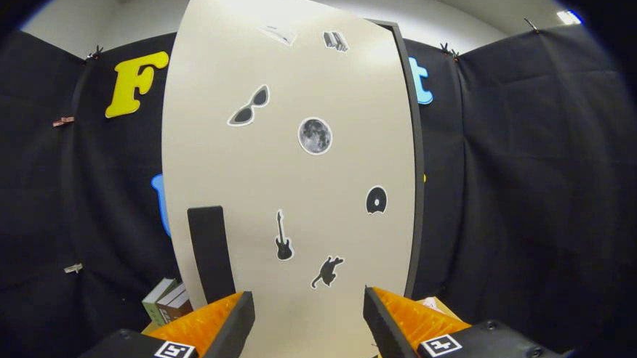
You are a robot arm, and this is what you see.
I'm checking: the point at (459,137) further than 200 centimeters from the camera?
Nope.

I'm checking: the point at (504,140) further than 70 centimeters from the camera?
Yep.

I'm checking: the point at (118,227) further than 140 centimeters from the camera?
Nope.

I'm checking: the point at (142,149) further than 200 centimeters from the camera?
Nope.

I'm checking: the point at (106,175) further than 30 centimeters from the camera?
Yep.

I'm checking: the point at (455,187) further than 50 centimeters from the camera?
Yep.

